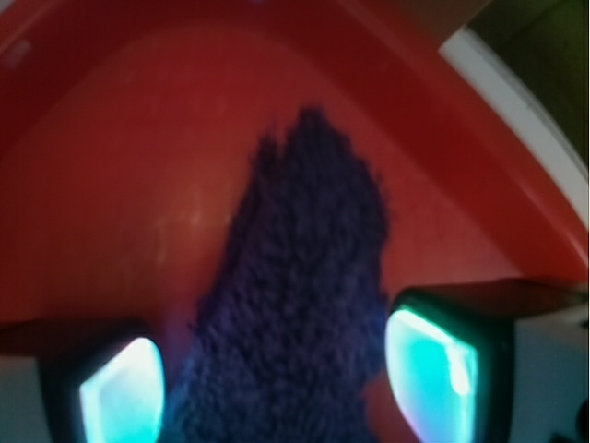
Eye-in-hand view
does the surface at (453, 221) exceed 20 centimetres in distance from the camera
Answer:
no
What's the range from the camera to the surface at (200, 101)? Reply in plain English.
Answer:
About 8 centimetres.
Work out how far the surface at (425, 214) is from the camera's viewpoint. Reply in plain English.
Answer:
I'd estimate 9 centimetres.
From where this photo was taken, how far away is the surface at (272, 96)? Reply in plain English.
Answer:
About 9 centimetres.
